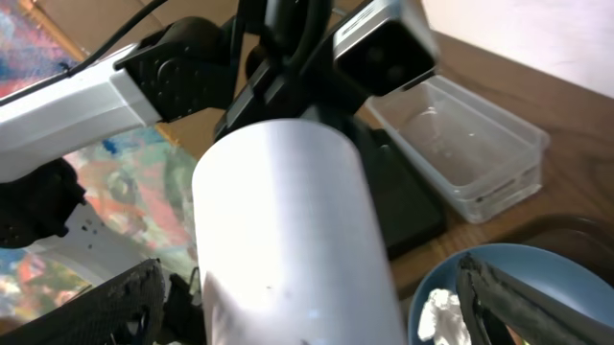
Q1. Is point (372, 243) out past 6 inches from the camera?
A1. No.

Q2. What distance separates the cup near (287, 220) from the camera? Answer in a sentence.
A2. The depth of the cup near (287, 220) is 3.6 inches.

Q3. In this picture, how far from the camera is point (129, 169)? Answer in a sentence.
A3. The distance between the lens and point (129, 169) is 41.3 inches.

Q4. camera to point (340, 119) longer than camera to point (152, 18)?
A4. No.

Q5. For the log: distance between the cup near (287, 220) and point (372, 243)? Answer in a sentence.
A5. From the cup near (287, 220) to point (372, 243) it is 1.2 inches.

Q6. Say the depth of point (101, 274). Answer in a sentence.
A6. In camera coordinates, point (101, 274) has a depth of 15.5 inches.

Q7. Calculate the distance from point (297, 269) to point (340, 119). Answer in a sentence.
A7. The straight-line distance between point (297, 269) and point (340, 119) is 4.5 inches.

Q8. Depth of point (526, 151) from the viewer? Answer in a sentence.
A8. The range from the camera to point (526, 151) is 14.7 inches.

